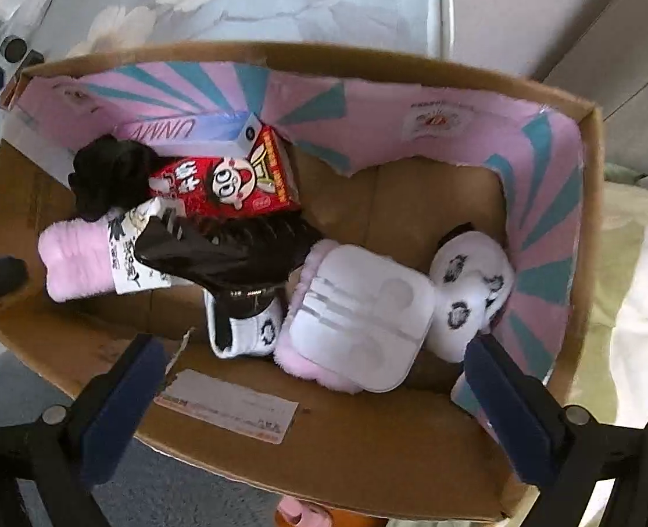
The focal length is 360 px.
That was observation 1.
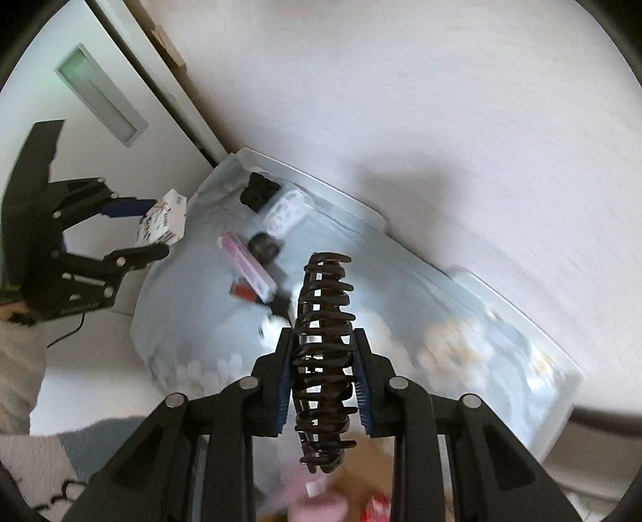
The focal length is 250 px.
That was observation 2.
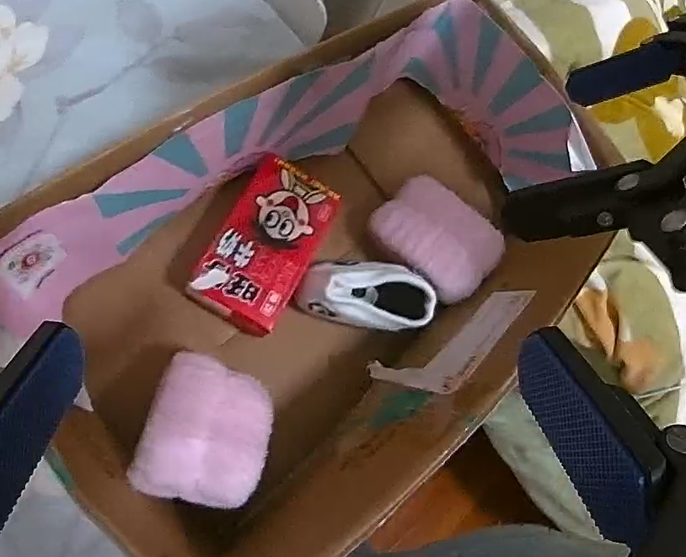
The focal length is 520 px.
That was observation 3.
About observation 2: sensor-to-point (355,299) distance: 302 mm
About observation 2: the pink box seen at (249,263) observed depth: 319 mm
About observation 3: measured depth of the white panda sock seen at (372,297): 279 mm
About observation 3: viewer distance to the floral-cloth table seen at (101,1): 300 mm
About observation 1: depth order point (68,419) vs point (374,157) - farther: Point (374,157)
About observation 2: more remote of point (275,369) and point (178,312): Point (178,312)
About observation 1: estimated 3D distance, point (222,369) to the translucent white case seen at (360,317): 87 mm
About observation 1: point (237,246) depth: 173 mm
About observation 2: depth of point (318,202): 345 mm
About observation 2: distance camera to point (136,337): 343 mm
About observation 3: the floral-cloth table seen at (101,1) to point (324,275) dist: 252 mm
